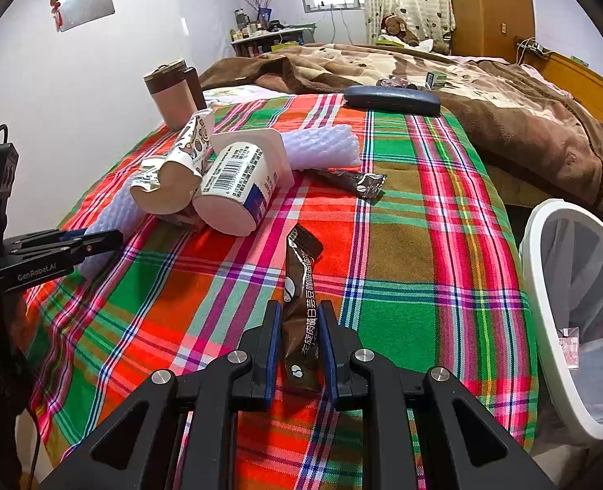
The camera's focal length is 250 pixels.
The estimated depth of the spot at (x=330, y=136) from the camera is 17.8 cm.
From the spot at (x=418, y=98) to the spot at (x=255, y=323) it is 34.7 cm.
In camera coordinates, the spot at (x=418, y=98) has a depth of 27.9 cm.
Depth comparison of the spot at (x=450, y=135) and the spot at (x=123, y=265): the farther is the spot at (x=450, y=135).
